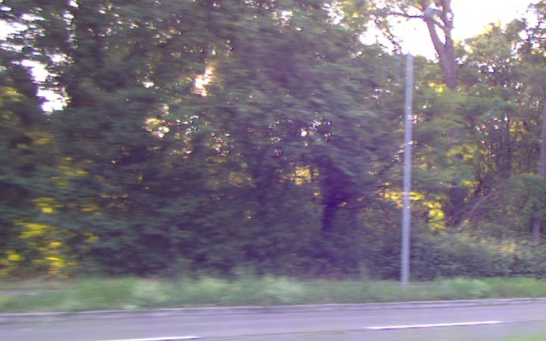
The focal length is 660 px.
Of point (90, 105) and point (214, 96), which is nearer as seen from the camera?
point (214, 96)

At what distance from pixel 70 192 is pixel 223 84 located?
477 cm

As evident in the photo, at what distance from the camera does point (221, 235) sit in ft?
65.4

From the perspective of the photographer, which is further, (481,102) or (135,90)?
(481,102)

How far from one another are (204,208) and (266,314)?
7.31 metres

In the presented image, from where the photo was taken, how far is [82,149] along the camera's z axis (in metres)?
18.4

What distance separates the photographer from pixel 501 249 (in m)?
23.8

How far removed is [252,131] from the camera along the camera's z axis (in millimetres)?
17527

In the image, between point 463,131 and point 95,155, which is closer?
point 95,155

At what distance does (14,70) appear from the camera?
59.3ft

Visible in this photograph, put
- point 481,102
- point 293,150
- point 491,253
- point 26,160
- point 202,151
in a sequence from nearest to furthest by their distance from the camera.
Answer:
point 293,150 < point 26,160 < point 202,151 < point 491,253 < point 481,102

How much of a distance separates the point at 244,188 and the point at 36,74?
21.4ft

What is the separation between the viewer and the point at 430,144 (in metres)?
20.1

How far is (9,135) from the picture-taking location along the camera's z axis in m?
20.0

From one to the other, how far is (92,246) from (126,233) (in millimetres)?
912

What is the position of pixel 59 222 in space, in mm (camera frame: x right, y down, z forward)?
(-5360, 1294, 17418)

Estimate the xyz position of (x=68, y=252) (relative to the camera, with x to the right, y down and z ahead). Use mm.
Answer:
(-5222, 2070, 17627)

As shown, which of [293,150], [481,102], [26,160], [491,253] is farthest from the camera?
[481,102]

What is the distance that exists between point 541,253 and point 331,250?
31.5 ft

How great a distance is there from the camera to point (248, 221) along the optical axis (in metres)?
20.2

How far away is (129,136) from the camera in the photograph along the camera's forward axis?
17.8 meters

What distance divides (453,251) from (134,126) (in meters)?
12.3

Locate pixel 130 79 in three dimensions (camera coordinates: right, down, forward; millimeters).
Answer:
(-3733, -2298, 18505)
